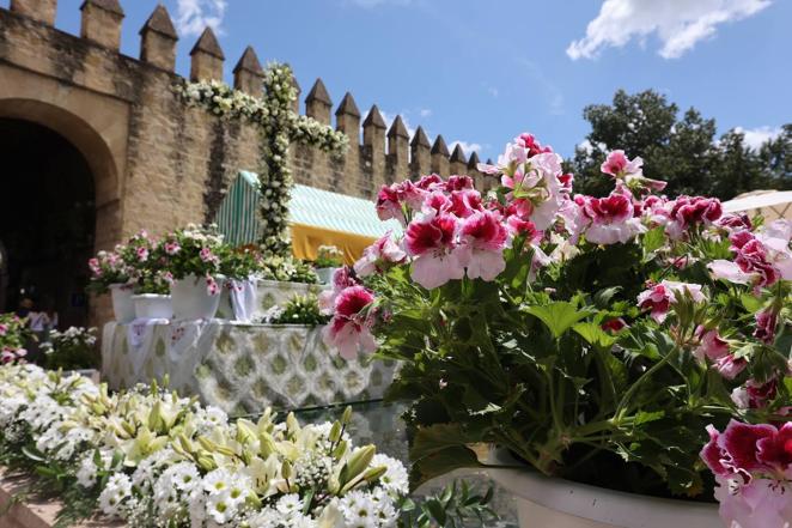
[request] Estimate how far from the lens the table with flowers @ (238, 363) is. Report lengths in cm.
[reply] I'd say 391.9 cm.
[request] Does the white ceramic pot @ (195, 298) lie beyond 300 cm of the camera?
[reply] Yes.
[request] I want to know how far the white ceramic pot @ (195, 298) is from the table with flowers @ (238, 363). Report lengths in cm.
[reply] 44.9 cm or so.
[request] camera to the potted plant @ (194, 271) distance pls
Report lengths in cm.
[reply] 394.5 cm or so.
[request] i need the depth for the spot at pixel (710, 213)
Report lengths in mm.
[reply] It's about 1854 mm away.
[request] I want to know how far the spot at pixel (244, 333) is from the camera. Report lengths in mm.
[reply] Maybe 3976 mm.
